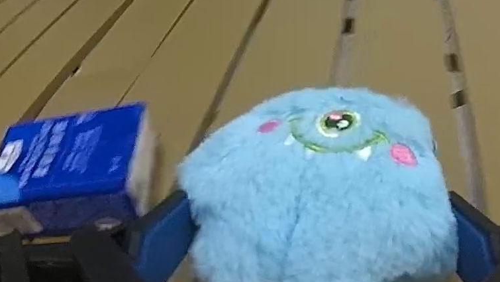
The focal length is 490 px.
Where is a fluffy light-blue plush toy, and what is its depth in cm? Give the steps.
Pixel: (320, 205)
Edges: (193, 243), (443, 179)
Span in pixels = √((443 - 193)² + (243 - 179)²) = 258 px
Real span ≈ 6.8 cm
Distance from the camera = focal length · real span / span in pixels = 490 · 6.8 / 258 = 12.9 cm
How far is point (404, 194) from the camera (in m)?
0.12
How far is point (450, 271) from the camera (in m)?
0.11
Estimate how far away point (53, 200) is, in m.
0.16
